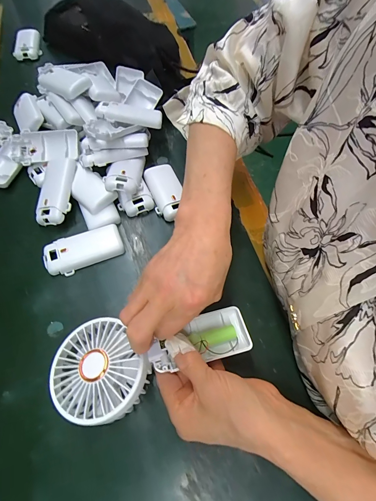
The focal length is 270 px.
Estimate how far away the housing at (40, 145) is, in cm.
38.5
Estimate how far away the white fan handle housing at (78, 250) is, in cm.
34.0
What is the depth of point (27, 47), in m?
0.55
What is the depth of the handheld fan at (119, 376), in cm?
25.4
